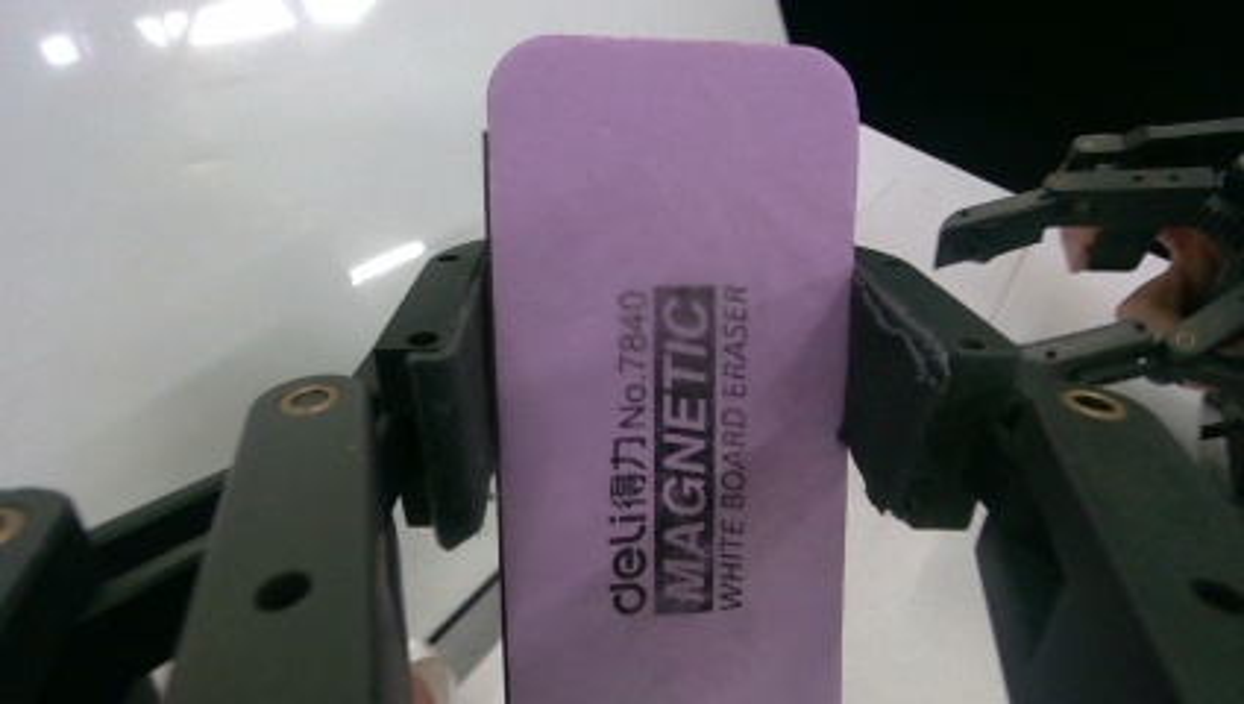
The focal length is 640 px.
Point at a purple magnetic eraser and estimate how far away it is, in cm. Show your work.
Position in the image: (670, 145)
Edge pixels: (497, 371), (843, 371)
Size in the image = 843 − 497 = 346 px
Real size ≈ 5.4 cm
Depth = focal length × real size ÷ size in the image = 640 × 5.4 ÷ 346 = 10.0 cm
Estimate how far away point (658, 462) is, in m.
0.098
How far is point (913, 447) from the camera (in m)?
0.082
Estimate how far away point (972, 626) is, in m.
0.226
